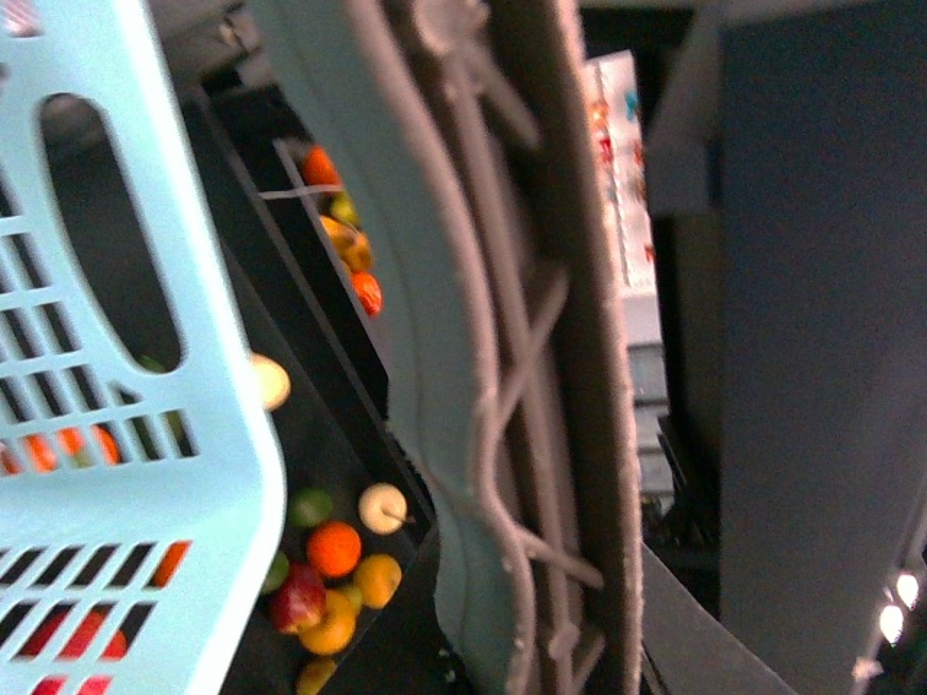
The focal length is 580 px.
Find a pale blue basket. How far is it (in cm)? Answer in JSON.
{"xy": [84, 524], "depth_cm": 24.6}
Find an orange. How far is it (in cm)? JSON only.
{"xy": [333, 549], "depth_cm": 85.5}
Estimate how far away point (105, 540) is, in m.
0.239
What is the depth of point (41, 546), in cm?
23.9
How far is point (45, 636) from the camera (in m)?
0.219
